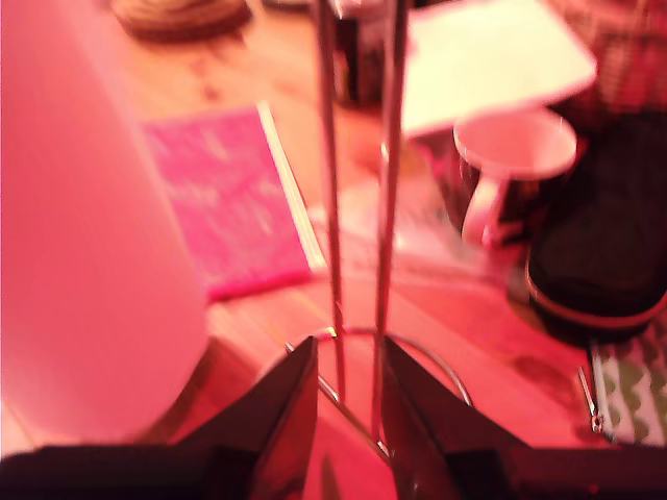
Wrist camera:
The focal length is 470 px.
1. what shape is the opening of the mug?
the mug's opening is round, looking like an oval from this angle.
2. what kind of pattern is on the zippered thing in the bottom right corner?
wavy, scalloped green and white shapes
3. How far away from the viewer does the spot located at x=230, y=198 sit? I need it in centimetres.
About 40.5 centimeters
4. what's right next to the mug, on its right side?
a dark black case-like object
